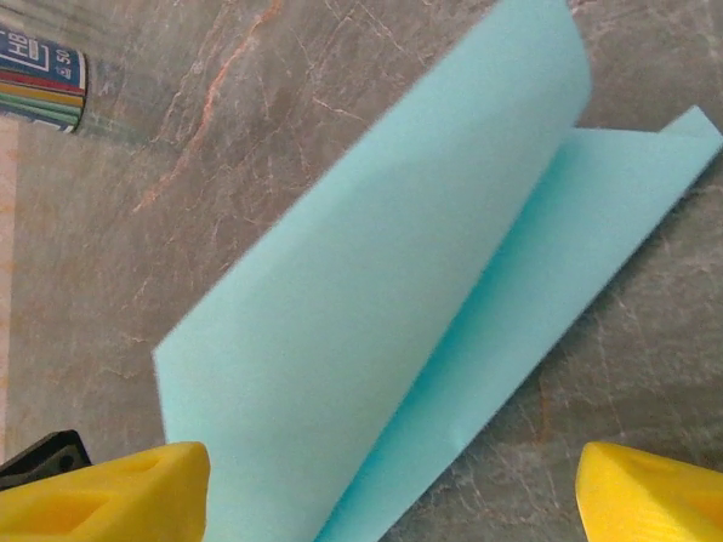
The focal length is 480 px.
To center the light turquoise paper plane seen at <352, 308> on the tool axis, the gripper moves 1.0cm to the left and 2.0cm up.
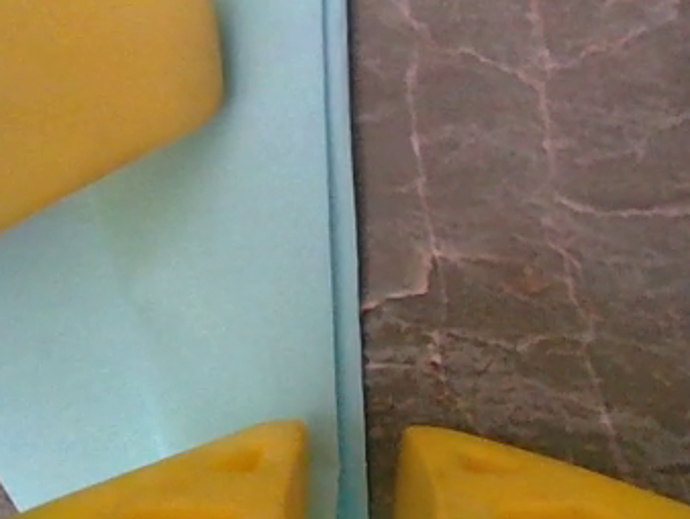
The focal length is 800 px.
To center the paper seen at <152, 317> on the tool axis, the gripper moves 2.8cm to the left and 0.7cm up.
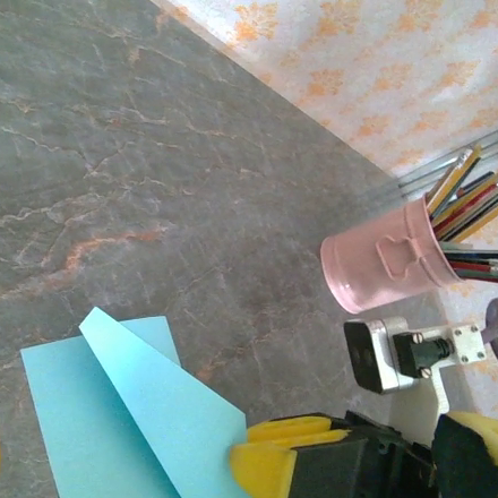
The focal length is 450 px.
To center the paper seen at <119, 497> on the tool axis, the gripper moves 4.7cm to the left and 12.9cm down.
